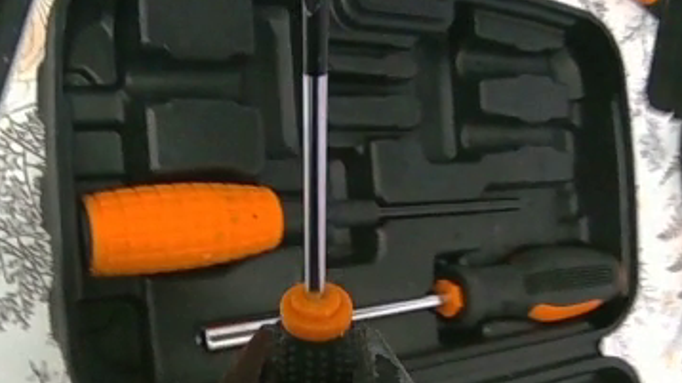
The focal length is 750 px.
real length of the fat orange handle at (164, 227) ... 2.4 in
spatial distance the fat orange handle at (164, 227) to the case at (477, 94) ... 5.7 in
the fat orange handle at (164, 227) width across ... 1.0 in
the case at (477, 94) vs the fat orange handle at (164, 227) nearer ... the fat orange handle
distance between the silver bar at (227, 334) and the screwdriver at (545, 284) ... 5.3 in
